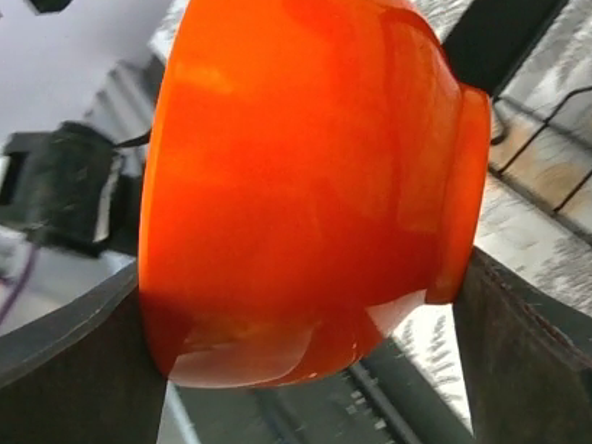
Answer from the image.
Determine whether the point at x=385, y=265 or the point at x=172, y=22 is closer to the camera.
the point at x=385, y=265
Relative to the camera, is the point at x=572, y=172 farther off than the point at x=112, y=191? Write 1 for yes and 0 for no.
0
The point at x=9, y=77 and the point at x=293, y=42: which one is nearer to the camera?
the point at x=293, y=42
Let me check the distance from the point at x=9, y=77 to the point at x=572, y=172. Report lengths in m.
0.619 metres
